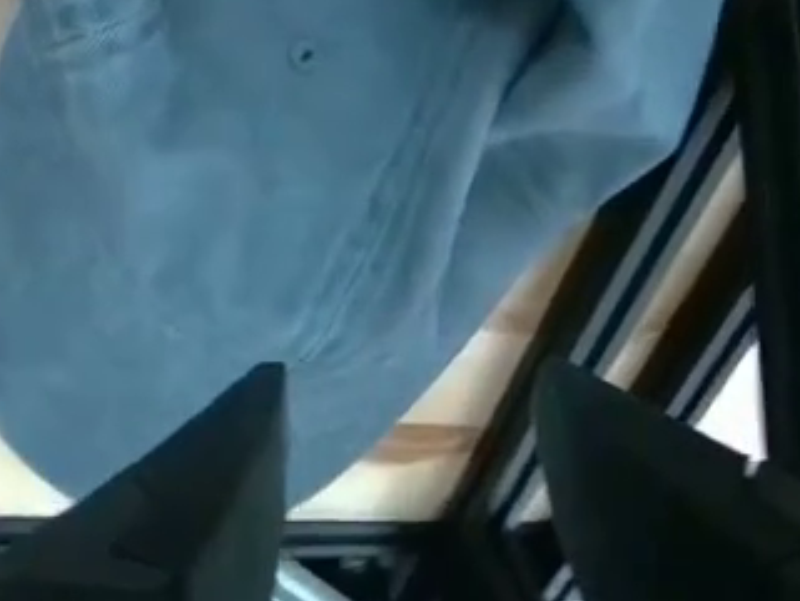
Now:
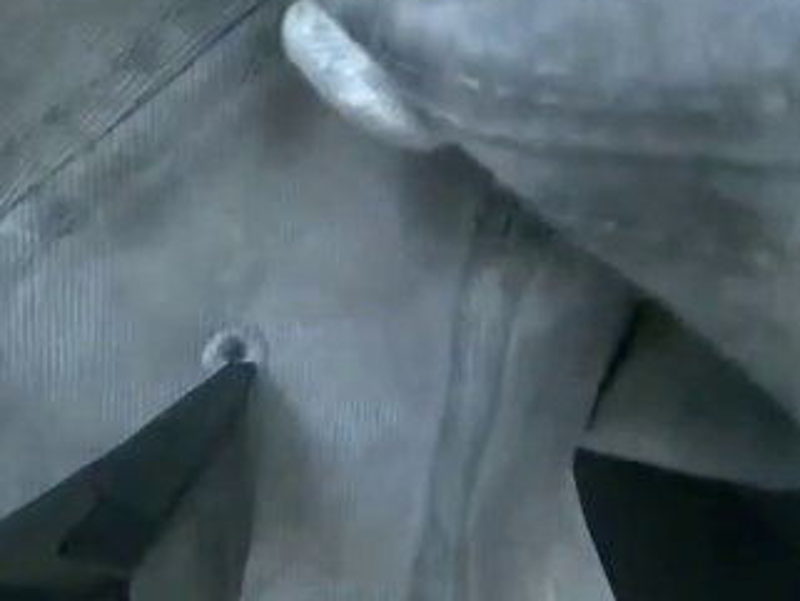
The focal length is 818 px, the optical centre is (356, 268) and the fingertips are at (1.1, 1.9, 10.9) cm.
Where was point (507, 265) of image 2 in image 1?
[472, 15]
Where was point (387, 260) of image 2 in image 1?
[410, 5]
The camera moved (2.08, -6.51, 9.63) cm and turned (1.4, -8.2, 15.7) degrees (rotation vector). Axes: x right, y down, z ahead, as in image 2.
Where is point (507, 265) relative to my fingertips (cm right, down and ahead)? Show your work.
In image 1: (472, 15)
Lens distortion: small
Corrected for the turn = (472, 15) rotated by (-1.4, 8.2, -15.7) degrees = (519, -8)
Shift in y = -8 − 265 = -273 px
Pixels from centre = -8 − 268 = -276 px
Depth = (focal length × move down − pixels from centre × move ahead) / shift = (818 × (-6.51) − (-276) × 9.63) / (-273) = (-5325.18 − (-2657.88)) / (-273) = -2667.3 / (-273) = 9.8 cm
Right of the camera = (x − centre x) × depth / focal length = (507 − 356) × 9.8 / 818 = 1.8 cm
Down from the camera = (y − centre y) × depth / focal length = (265 − 268) × 9.8 / 818 = 0.0 cm
Offset = (right, down, depth) − fingertips = (1.8, 0.0, 9.8) − (1.1, 1.9, 10.9) = (0.7, -1.9, -1.1) cm
Would the fingertips close on that exact spot? no
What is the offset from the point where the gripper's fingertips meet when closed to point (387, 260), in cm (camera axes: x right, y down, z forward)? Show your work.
In image 1: (410, 5)
Lens distortion: small
Corrected for the turn = (410, 5) rotated by (-1.4, 8.2, -15.7) degrees = (455, 3)
Shift in y = 3 − 260 = -257 px
Pixels from centre = 3 − 268 = -265 px
Depth = (focal length × move down − pixels from centre × move ahead) / shift = (818 × (-6.51) − (-265) × 9.63) / (-257) = (-5325.18 − (-2551.95)) / (-257) = -2773.23 / (-257) = 10.8 cm
Right of the camera = (x − centre x) × depth / focal length = (387 − 356) × 10.8 / 818 = 0.4 cm
Down from the camera = (y − centre y) × depth / focal length = (260 − 268) × 10.8 / 818 = -0.1 cm
Offset = (right, down, depth) − fingertips = (0.4, -0.1, 10.8) − (1.1, 1.9, 10.9) = (-0.7, -2.0, -0.1) cm
Would the fingertips close on that exact spot? no
